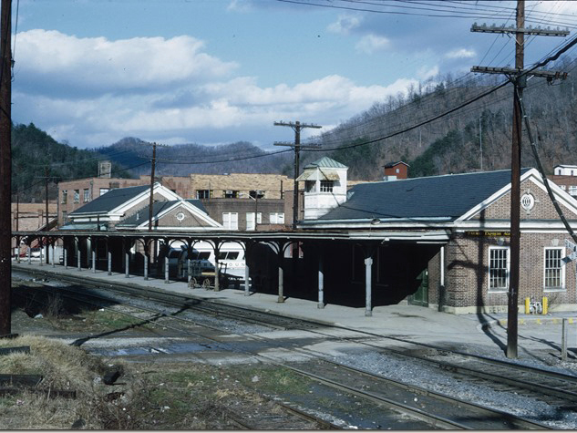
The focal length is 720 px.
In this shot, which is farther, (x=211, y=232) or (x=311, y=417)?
(x=211, y=232)

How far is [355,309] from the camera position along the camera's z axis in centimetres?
3129

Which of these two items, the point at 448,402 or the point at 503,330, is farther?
the point at 503,330

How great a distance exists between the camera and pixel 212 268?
47.4 m

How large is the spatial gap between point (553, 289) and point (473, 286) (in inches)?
178

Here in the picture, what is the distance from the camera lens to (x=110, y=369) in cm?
1554

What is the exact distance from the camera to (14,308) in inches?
1104

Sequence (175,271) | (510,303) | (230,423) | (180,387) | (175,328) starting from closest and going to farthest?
(230,423), (180,387), (510,303), (175,328), (175,271)

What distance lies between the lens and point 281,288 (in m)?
34.8

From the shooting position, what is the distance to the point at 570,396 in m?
14.0

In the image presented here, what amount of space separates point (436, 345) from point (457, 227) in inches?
357

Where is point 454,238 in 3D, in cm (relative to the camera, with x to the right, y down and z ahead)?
(674, 89, 2913)

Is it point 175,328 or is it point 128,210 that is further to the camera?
point 128,210

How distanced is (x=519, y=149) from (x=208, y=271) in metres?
31.7

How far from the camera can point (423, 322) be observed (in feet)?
88.8

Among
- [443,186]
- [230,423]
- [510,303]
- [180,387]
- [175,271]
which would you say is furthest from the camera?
[175,271]

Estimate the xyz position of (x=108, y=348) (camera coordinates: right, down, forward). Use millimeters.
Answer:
(-4849, 3551, 19291)

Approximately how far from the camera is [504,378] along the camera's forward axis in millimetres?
15554

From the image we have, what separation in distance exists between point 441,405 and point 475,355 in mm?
6110

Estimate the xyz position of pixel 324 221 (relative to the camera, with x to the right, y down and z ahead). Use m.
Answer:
(1.95, 0.25, 39.34)

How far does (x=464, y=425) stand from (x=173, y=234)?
103ft

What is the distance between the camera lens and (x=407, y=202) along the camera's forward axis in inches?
1365

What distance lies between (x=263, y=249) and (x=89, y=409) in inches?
1296
